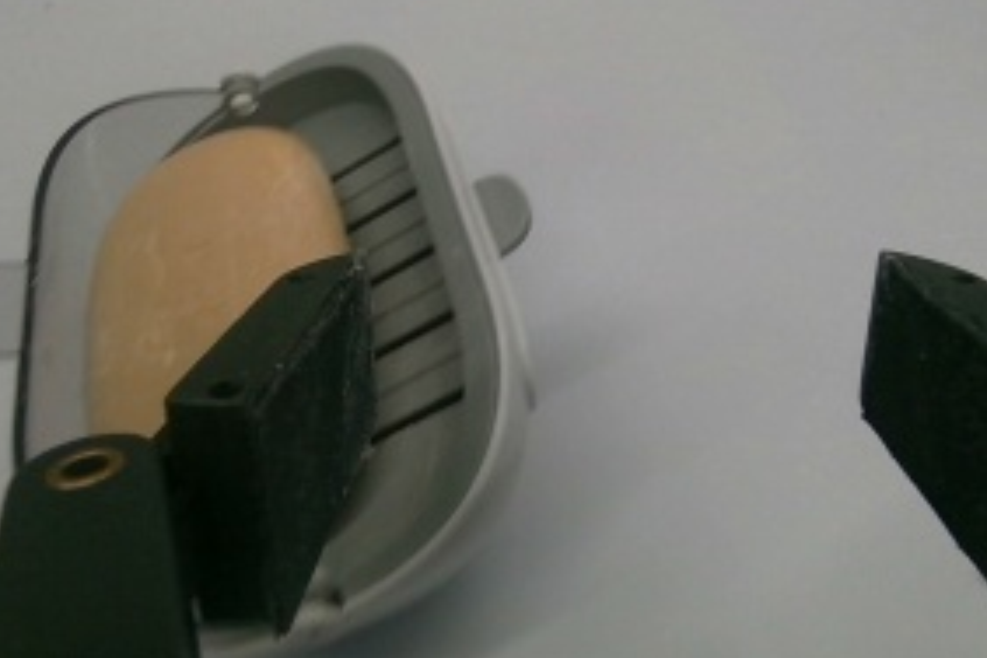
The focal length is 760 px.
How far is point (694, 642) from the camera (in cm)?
15.9
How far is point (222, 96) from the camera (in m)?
0.185
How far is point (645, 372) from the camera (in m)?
0.196
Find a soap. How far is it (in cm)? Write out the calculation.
Location: (225, 218)
Edges: (88, 363), (312, 151)
Apparent size = √((312 − 88)² + (363 − 151)²) = 308 px
Real size ≈ 5.9 cm
Distance from the camera = focal length × real size ÷ apparent size = 760 × 5.9 ÷ 308 = 14.6 cm
